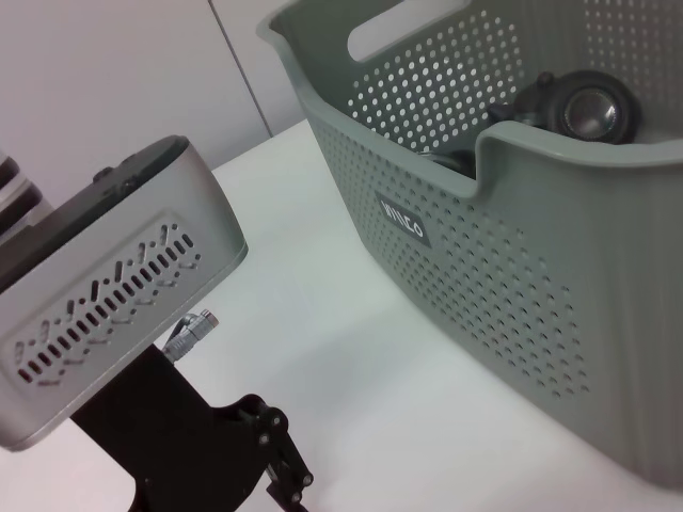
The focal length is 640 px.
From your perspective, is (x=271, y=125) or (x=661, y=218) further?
(x=271, y=125)

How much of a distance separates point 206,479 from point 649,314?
180mm

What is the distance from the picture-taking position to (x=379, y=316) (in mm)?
458

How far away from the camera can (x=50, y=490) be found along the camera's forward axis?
1.444 ft

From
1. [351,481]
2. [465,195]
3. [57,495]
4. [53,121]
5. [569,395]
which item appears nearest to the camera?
[465,195]

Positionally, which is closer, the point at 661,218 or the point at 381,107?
the point at 661,218

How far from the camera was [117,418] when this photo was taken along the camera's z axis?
23.7 cm

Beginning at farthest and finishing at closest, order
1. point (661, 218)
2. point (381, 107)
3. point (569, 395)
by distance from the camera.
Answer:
point (381, 107) → point (569, 395) → point (661, 218)

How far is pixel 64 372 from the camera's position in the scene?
203 millimetres

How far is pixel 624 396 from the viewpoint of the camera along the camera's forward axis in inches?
10.48

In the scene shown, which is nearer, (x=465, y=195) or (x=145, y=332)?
(x=145, y=332)

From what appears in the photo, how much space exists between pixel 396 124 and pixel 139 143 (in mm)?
353

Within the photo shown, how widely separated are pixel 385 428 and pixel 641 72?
0.337 meters

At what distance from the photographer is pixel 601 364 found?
0.264 m

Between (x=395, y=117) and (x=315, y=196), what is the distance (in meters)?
0.130

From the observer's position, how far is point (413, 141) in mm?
547

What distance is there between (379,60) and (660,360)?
0.341 metres

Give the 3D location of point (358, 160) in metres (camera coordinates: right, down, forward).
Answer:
(0.006, -0.058, 0.380)

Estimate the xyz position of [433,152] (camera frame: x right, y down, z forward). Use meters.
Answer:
(0.074, -0.092, 0.555)

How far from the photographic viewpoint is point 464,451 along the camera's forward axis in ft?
1.151

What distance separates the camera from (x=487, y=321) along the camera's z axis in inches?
13.28

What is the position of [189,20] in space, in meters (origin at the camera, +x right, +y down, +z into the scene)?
(-0.175, -0.264, 0.721)

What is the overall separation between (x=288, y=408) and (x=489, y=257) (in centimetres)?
19.1
